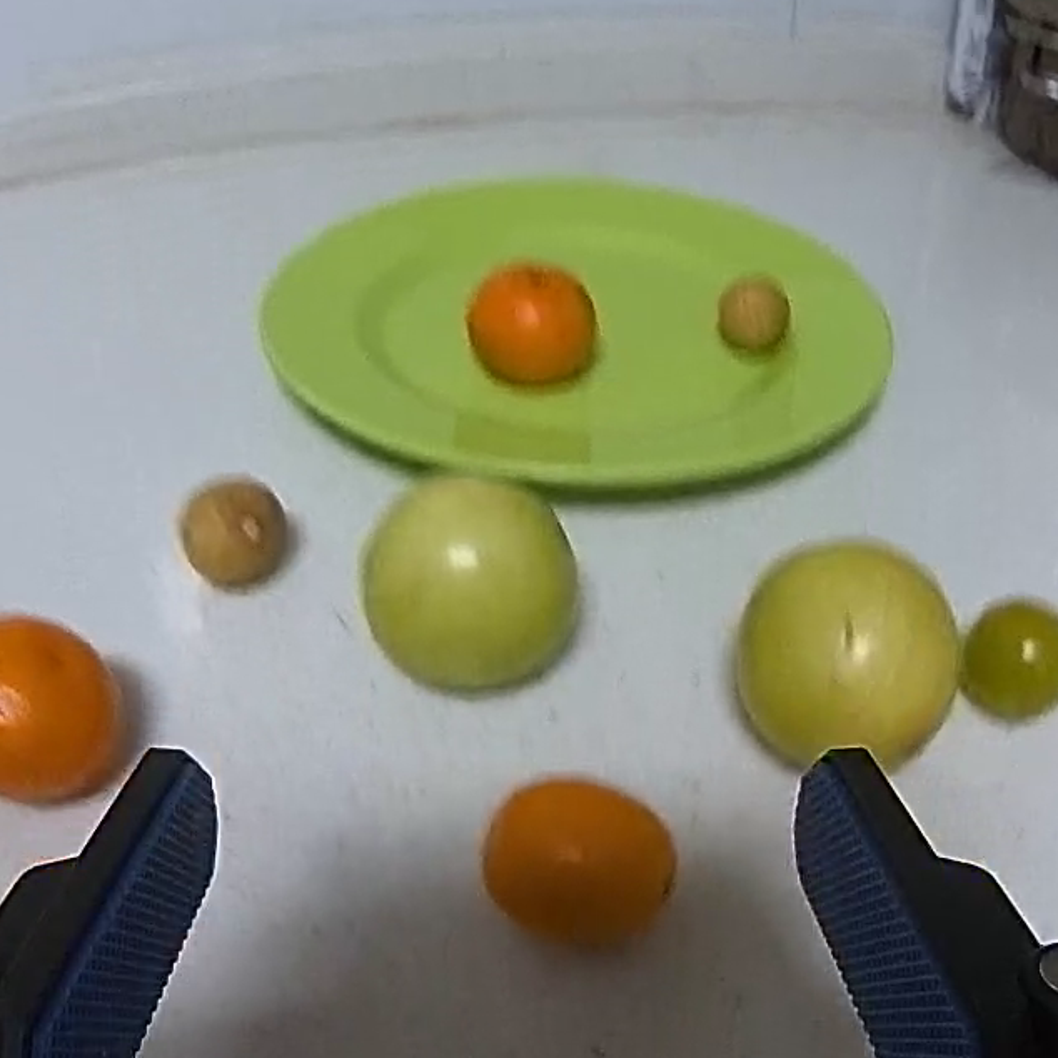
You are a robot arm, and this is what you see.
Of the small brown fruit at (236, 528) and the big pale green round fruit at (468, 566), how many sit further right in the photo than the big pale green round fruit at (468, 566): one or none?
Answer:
None
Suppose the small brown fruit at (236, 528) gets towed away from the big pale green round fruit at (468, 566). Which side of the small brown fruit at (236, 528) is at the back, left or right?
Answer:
Right
